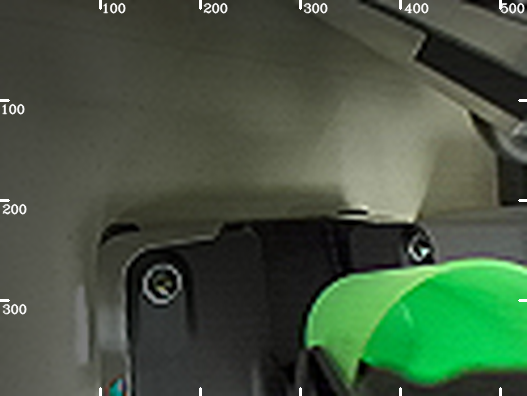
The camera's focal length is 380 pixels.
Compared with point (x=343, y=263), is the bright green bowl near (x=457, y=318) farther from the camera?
No
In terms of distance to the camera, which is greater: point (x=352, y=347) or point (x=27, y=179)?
point (x=27, y=179)
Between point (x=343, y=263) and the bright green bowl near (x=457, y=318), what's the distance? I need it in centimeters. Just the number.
56.9
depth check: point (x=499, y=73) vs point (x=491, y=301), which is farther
point (x=499, y=73)
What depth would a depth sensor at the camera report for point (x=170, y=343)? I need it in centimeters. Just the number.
54.4
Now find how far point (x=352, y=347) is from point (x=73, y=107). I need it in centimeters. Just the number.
79.8
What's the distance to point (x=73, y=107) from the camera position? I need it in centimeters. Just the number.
77.8
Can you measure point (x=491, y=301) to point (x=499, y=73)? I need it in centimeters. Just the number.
27.2
